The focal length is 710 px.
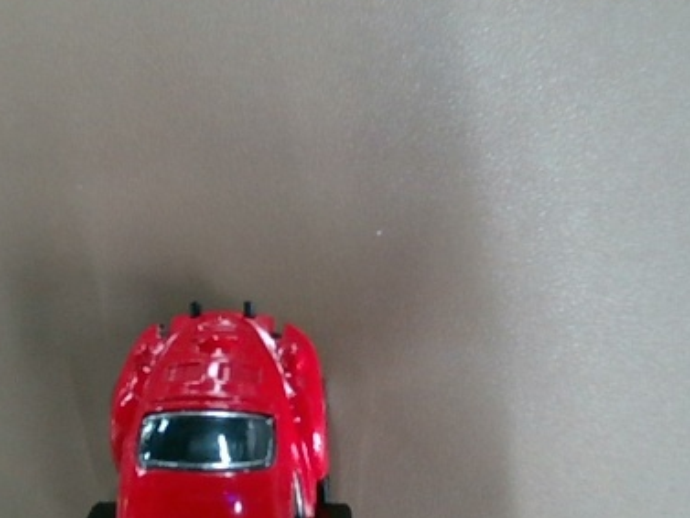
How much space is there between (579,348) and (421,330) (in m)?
0.034

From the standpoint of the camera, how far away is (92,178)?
15.8 cm

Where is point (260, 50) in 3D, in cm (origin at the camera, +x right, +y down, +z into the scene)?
(-1.8, -4.5, 15.3)

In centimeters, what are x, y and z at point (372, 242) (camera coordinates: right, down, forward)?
(0.6, -0.4, 15.8)

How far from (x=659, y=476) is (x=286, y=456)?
0.287 ft

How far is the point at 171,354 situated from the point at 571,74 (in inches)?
3.89

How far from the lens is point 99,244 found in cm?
16.0

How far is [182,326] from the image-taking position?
5.36 inches

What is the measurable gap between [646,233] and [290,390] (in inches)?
3.21

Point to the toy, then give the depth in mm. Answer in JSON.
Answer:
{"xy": [216, 504], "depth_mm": 123}

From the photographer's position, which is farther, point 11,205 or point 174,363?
point 11,205

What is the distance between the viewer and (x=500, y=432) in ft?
0.534

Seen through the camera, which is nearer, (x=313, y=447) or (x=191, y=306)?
(x=313, y=447)

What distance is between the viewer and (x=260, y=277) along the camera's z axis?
16.0cm

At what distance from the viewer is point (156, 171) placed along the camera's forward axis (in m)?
0.157

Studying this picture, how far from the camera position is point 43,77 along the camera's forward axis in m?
0.155

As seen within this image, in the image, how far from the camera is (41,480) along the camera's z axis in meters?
0.168
